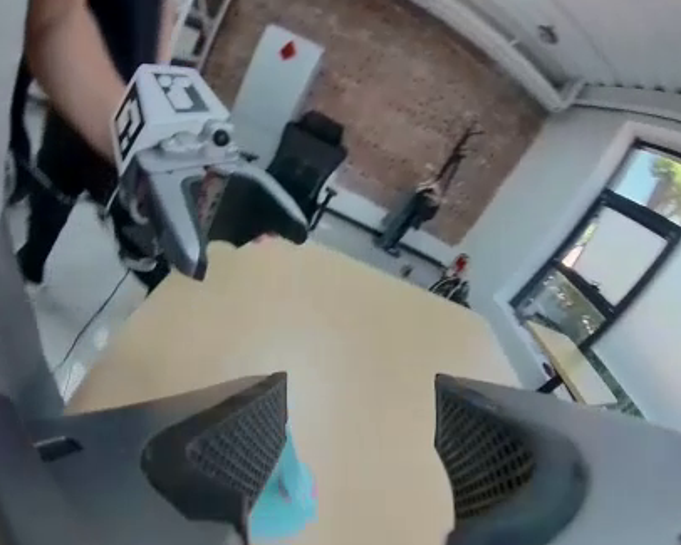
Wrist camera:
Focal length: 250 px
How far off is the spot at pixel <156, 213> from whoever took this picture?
About 0.15 metres.
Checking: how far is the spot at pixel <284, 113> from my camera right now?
About 1.96 metres.
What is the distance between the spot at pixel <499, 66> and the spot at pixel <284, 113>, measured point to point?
About 2.42 metres.
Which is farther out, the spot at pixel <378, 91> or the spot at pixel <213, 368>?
The spot at pixel <378, 91>.
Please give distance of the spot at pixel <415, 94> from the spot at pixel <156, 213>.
About 2.98 metres.
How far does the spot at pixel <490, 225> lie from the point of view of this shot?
About 2.78 metres.
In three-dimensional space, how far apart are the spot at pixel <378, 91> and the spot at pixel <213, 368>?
About 2.89 metres.
